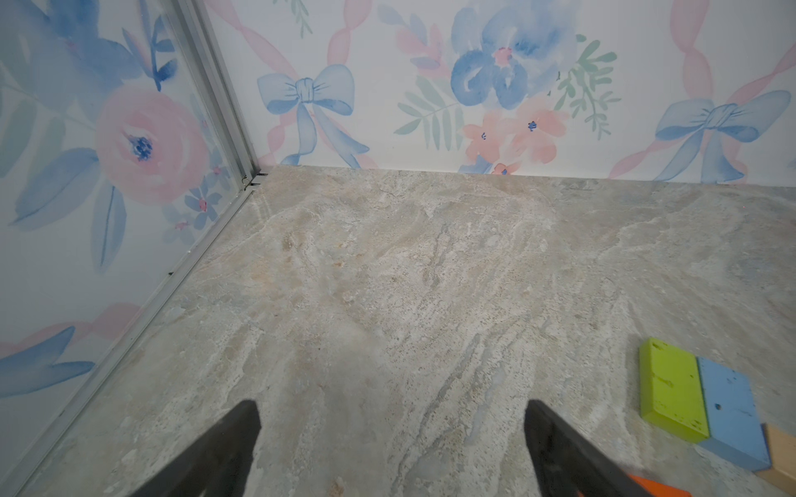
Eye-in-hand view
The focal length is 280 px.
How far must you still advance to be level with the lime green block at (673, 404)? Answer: roughly 6.2 cm
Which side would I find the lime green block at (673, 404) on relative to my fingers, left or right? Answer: right
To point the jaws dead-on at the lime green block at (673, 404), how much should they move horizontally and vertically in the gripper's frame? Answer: right 19.0 cm, then down 8.3 cm
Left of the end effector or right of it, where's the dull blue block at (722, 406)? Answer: right
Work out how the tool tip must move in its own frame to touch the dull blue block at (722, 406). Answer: right 22.3 cm, then down 8.3 cm, then forward 6.1 cm
